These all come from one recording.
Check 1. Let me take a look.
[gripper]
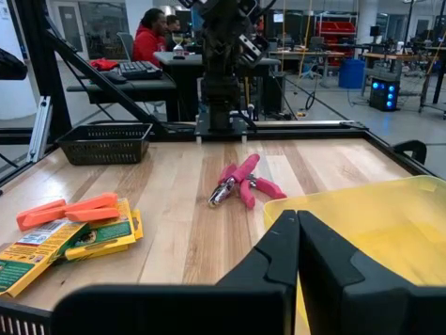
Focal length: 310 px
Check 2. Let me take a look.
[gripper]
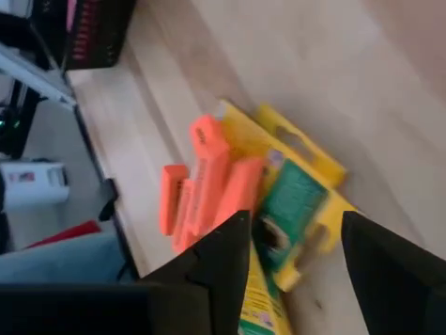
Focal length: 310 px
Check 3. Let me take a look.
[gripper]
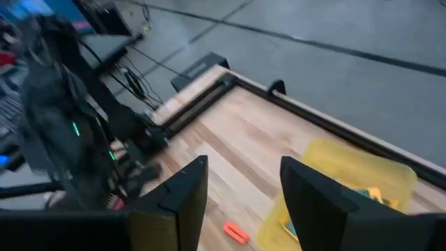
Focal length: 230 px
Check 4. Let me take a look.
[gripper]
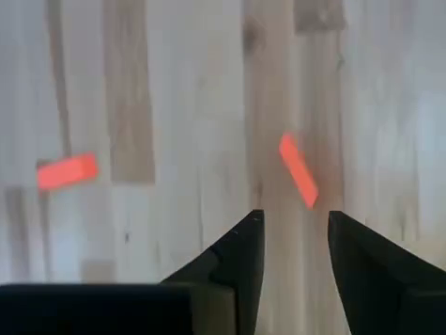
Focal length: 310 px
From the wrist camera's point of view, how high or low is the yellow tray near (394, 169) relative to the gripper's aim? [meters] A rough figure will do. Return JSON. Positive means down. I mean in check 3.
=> {"down_m": 0.17}
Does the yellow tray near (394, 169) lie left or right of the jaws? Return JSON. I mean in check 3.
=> {"estimate": "right"}
